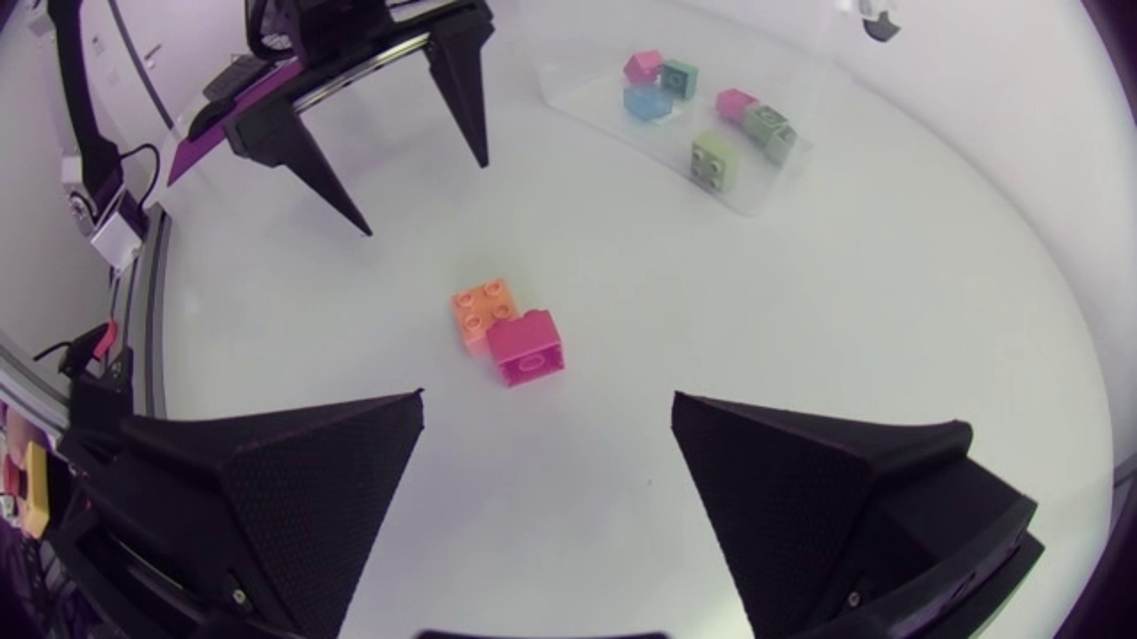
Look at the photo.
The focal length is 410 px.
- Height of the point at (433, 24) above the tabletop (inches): 5.3
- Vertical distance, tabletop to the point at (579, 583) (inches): 0.0
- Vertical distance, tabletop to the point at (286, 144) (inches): 4.5
